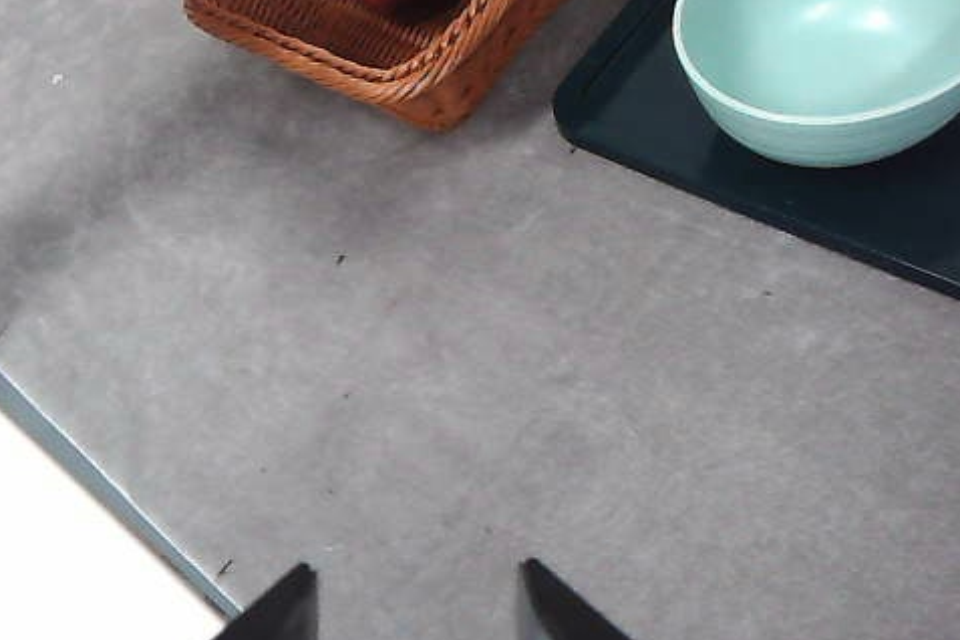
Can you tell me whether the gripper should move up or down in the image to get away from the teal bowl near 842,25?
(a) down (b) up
(a)
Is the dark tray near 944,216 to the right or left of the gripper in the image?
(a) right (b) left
(a)
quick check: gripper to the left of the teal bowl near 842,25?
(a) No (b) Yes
(b)
